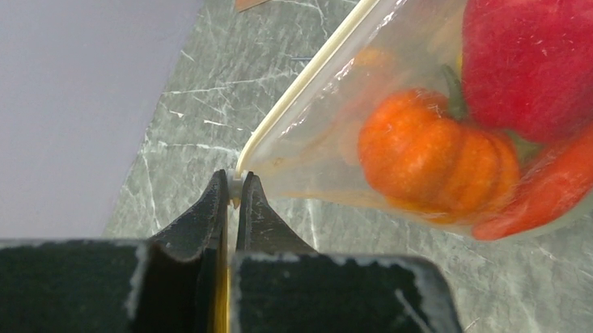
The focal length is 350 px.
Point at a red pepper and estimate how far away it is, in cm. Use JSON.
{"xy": [561, 175], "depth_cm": 16.0}
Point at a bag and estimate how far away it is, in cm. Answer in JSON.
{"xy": [430, 126], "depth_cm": 15.0}
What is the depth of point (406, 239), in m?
0.313
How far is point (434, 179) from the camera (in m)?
0.151
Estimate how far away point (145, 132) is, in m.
0.671
